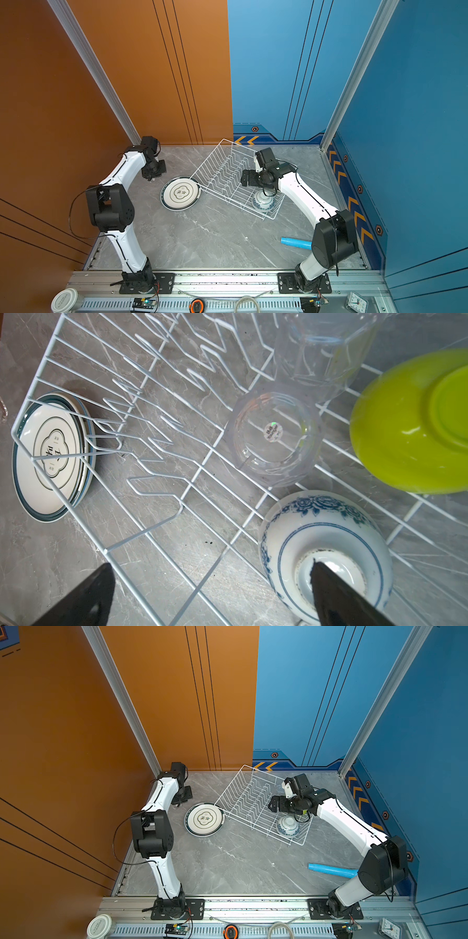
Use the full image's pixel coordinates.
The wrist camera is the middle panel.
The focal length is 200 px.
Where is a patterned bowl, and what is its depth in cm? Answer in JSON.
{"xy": [325, 548], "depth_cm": 15.1}
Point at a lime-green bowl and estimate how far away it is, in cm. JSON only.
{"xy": [427, 418], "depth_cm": 13.5}
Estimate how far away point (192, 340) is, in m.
0.296
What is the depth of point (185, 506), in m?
0.263
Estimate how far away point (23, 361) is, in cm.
45.2
